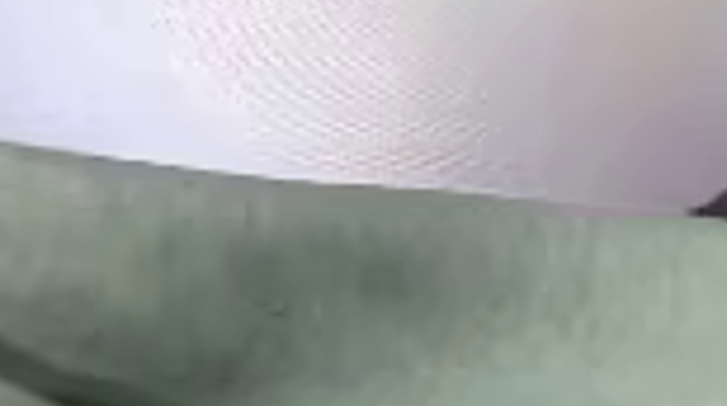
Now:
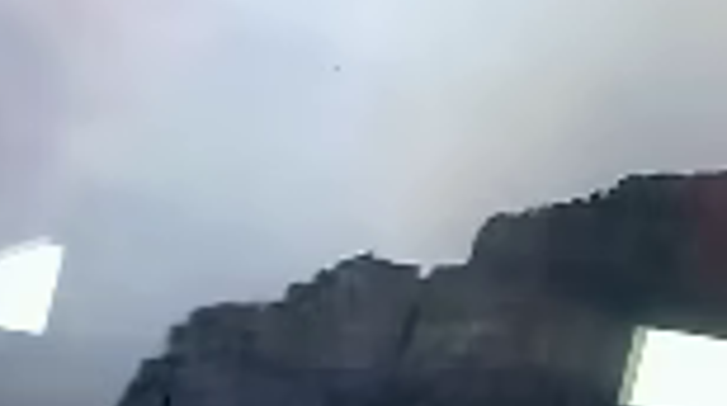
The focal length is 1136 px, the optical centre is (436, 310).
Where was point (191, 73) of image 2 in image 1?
out of view
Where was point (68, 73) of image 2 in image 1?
out of view
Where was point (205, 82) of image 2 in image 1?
out of view
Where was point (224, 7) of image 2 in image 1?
out of view
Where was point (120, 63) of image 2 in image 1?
out of view
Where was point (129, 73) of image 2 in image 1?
out of view
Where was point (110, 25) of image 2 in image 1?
out of view
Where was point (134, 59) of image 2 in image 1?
out of view
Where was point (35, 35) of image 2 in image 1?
out of view
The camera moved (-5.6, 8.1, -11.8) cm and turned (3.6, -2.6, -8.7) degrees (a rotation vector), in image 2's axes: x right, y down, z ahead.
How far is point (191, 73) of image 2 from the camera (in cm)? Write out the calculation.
In image 1: out of view, so can't triangulate
Depth by eye: about 34.7 cm
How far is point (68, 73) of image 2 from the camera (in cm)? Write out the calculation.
In image 1: out of view, so can't triangulate
Depth by eye: about 33.4 cm
